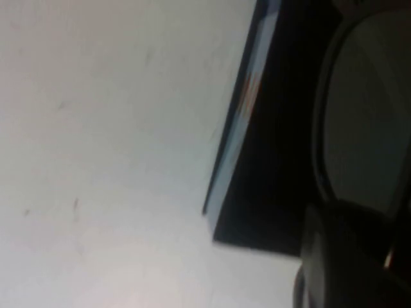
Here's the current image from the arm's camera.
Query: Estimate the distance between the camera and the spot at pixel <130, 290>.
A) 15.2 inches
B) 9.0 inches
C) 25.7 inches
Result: B
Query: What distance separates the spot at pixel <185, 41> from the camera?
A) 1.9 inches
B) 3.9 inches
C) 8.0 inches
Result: C
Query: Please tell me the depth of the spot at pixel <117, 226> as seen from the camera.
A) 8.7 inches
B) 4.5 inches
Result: A
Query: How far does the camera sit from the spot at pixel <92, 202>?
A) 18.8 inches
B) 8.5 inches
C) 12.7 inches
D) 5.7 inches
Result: B
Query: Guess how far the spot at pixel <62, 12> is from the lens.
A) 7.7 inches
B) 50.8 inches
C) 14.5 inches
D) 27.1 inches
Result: A
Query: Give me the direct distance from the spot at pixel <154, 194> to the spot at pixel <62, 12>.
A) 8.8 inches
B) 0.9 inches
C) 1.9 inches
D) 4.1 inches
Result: D
